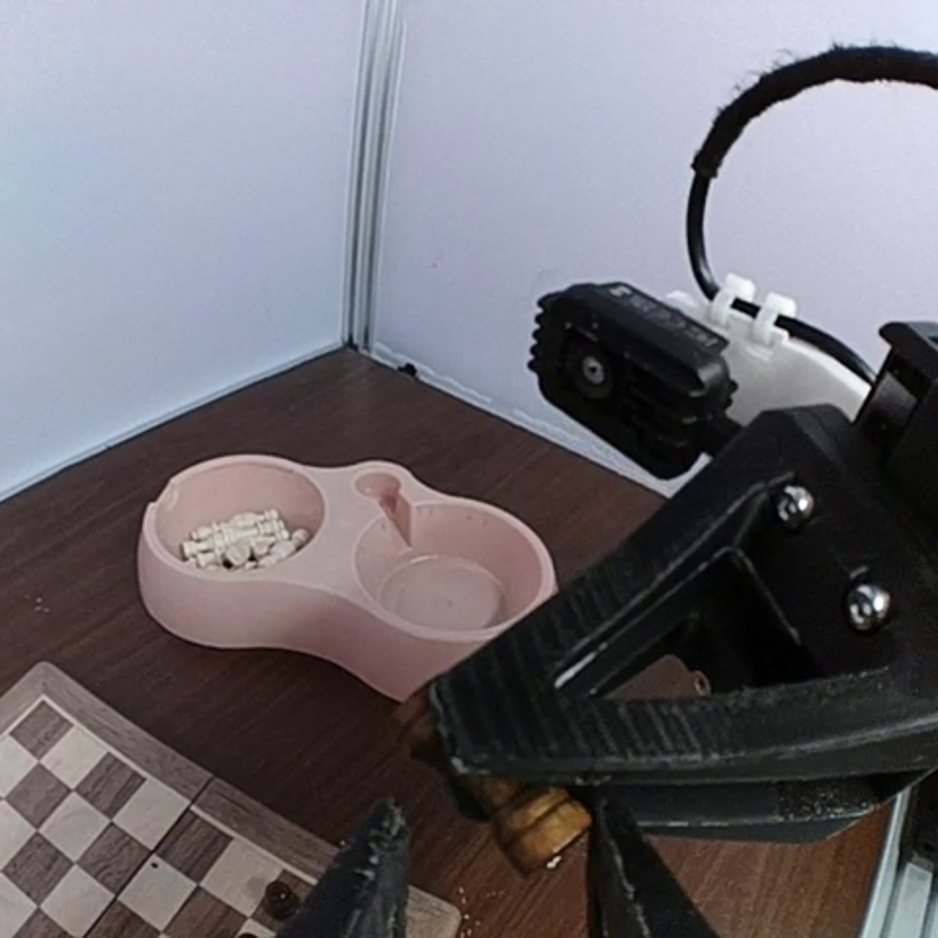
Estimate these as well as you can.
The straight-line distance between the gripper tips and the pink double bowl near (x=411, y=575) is 376 mm.
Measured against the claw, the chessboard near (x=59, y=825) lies left.
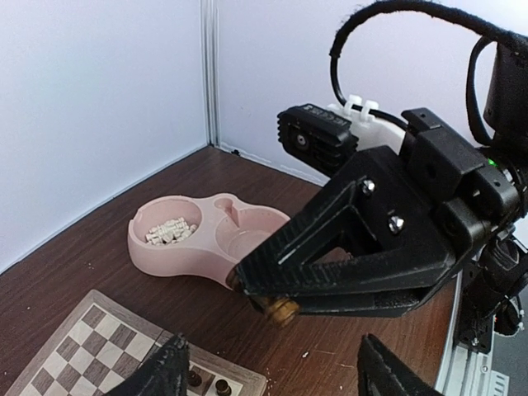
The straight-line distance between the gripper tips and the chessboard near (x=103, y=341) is 317 mm.
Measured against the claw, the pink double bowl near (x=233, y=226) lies left.
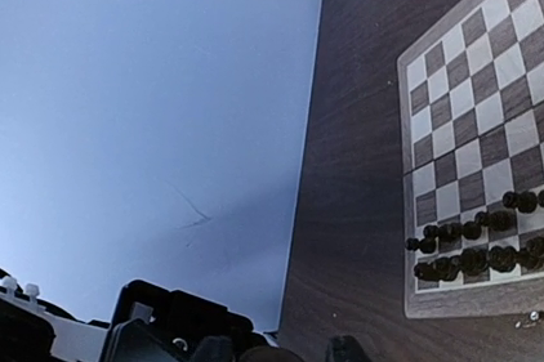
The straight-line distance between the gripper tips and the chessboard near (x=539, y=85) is 283 mm.
